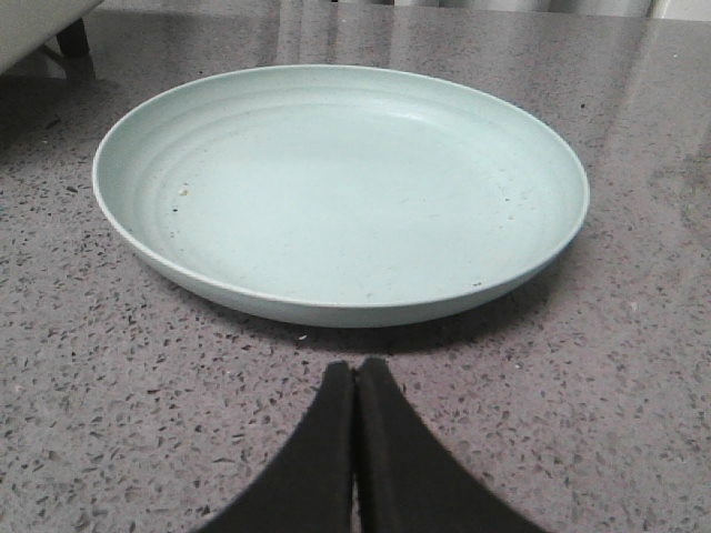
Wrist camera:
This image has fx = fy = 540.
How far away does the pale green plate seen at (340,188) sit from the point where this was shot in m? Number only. 0.255
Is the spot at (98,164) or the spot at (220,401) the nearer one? spot at (220,401)
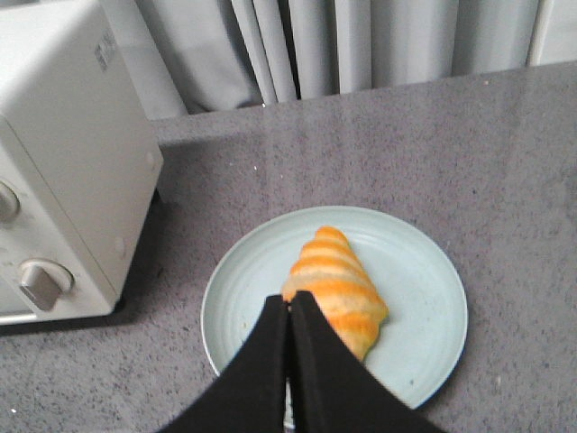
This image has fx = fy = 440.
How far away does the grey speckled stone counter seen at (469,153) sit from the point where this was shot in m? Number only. 0.488
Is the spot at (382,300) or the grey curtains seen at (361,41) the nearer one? spot at (382,300)
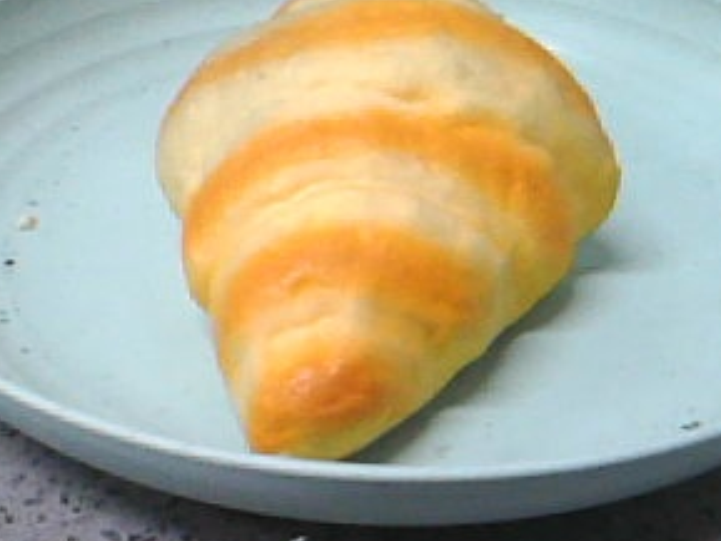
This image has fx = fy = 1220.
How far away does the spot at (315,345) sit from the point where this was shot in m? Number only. 0.183
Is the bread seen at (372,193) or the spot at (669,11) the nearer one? bread seen at (372,193)
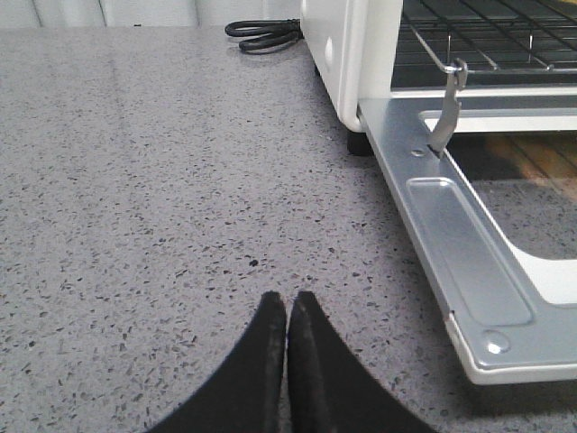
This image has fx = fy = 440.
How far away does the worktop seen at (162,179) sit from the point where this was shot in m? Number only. 0.258
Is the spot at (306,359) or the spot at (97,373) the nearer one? spot at (306,359)
